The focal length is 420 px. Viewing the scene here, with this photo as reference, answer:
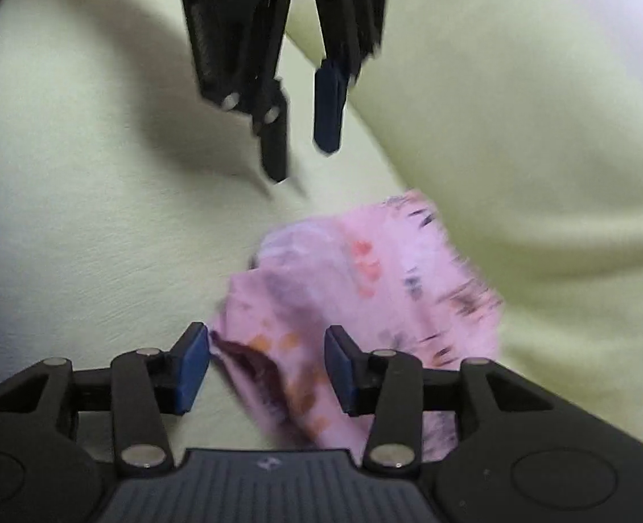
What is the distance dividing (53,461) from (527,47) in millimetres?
748

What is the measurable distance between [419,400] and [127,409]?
0.179ft

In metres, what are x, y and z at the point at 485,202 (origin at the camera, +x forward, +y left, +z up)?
(0.650, -0.269, 0.091)

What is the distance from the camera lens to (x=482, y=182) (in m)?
0.641

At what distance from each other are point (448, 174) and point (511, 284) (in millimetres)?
222

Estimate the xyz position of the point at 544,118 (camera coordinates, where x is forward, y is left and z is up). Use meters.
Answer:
(0.587, -0.366, 0.219)

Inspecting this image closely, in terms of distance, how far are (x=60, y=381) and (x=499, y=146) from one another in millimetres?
674

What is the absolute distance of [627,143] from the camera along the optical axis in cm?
55.2

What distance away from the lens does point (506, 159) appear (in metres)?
0.620

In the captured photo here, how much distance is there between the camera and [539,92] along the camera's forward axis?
1.906ft

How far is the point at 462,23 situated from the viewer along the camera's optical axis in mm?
590

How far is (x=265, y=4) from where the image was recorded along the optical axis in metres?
0.126

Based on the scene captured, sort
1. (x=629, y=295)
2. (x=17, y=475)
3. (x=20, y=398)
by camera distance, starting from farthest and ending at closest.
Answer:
1. (x=629, y=295)
2. (x=20, y=398)
3. (x=17, y=475)

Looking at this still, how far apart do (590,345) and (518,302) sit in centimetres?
15.9

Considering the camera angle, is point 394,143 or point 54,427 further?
point 394,143

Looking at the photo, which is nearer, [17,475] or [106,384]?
[17,475]

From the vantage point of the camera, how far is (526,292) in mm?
679

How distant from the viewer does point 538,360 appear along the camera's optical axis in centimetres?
63.6

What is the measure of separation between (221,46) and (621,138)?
697 mm

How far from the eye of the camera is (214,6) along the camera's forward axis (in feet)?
0.391

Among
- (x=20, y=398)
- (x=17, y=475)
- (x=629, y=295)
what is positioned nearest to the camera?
(x=17, y=475)

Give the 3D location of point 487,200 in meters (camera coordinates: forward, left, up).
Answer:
(0.648, -0.272, 0.094)
